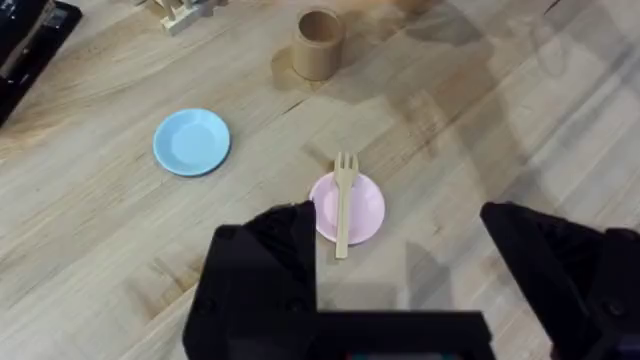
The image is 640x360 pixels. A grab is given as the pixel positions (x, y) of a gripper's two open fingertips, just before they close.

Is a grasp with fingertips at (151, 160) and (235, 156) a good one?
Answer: Yes

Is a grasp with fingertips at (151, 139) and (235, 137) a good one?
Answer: Yes

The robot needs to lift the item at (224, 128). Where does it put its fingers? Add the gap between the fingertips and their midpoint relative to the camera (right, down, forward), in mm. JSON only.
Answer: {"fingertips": [[153, 163], [231, 127]], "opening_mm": 90, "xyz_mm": [-133, -42, 393]}

